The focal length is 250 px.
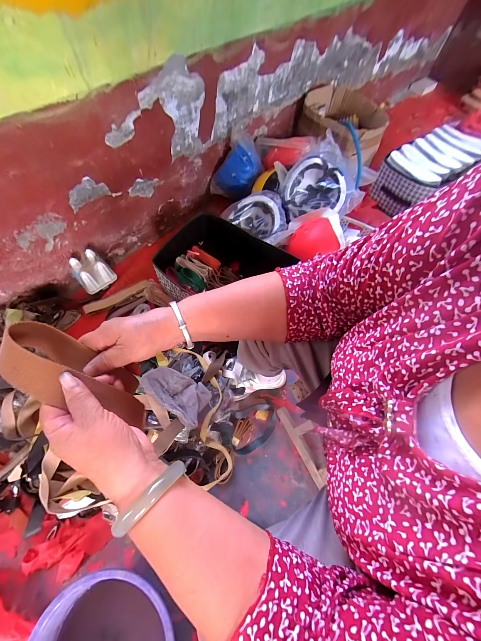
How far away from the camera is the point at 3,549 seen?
55.2 cm

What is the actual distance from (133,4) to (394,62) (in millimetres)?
1681

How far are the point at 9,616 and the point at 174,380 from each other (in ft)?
2.080

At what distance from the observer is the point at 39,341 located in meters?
0.255

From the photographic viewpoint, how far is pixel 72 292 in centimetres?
97.7

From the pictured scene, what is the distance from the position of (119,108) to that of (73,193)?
0.279 metres

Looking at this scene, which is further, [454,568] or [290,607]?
[290,607]

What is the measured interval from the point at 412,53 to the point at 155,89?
5.967 ft

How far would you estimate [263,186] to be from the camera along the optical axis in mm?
1076

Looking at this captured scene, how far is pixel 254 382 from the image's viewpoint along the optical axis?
29.15 inches

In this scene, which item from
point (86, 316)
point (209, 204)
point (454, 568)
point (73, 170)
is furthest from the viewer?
point (209, 204)

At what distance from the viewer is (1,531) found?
56.9 cm

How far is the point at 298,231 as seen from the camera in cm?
97.7

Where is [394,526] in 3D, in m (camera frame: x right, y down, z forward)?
(0.123, 0.167, 0.190)

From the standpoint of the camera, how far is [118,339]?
0.261 m

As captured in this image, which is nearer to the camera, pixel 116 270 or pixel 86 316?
pixel 86 316

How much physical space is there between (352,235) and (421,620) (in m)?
1.131

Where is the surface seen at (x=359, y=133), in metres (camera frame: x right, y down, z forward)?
(0.485, -0.762, 1.139)

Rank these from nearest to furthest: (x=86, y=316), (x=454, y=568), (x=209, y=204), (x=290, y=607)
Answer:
(x=454, y=568) < (x=290, y=607) < (x=86, y=316) < (x=209, y=204)

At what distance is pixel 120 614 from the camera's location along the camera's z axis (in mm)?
511

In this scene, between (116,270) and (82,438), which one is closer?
(82,438)

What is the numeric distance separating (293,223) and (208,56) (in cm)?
58.3

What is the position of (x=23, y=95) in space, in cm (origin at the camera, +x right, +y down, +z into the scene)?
(-51.5, -52.1, 61.1)
